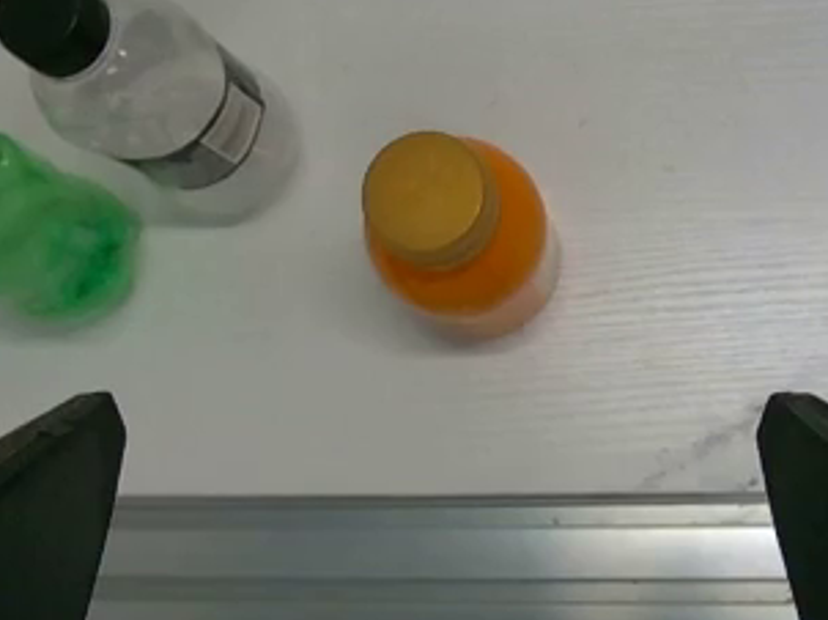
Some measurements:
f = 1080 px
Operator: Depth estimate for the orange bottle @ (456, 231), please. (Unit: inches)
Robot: Around 12.3 inches.
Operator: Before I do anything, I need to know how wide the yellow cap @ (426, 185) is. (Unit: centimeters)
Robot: I'd say 4.0 centimeters.
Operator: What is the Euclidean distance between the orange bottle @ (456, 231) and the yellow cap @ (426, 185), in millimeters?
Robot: About 17 millimeters.
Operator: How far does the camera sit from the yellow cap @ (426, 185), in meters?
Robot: The camera is 0.316 meters from the yellow cap @ (426, 185).
